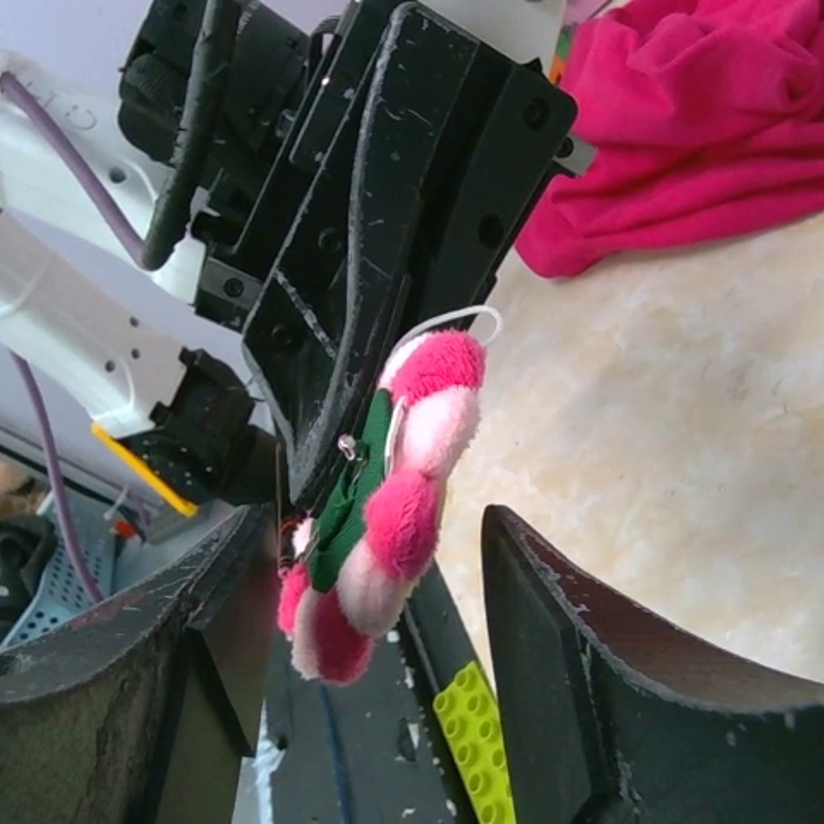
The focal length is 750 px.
Q: What forward advance puts the fingertips level with the garment @ (x=761, y=103) in cm? Return JSON.
A: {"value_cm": 22.4}
Q: Left or right: which way must the jaws travel to line up with the garment @ (x=761, y=103)? Return JSON.
A: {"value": "right"}
